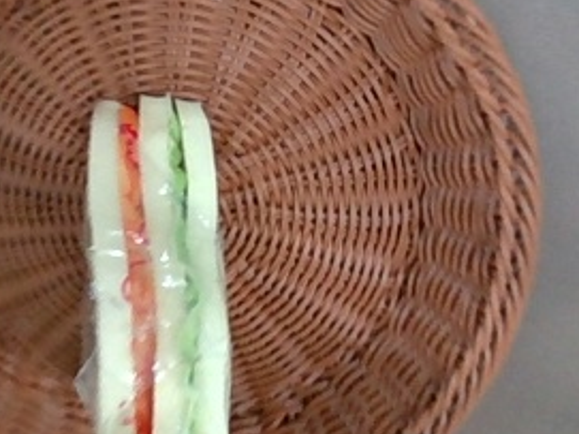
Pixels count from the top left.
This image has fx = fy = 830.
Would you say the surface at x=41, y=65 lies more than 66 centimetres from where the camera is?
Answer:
No.
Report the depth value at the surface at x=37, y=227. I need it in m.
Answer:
0.371
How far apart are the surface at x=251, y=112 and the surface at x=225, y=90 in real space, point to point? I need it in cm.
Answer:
1.4
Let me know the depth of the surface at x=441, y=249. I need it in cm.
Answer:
36.8
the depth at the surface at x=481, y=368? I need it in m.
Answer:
0.351
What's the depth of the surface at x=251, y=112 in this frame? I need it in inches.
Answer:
14.0
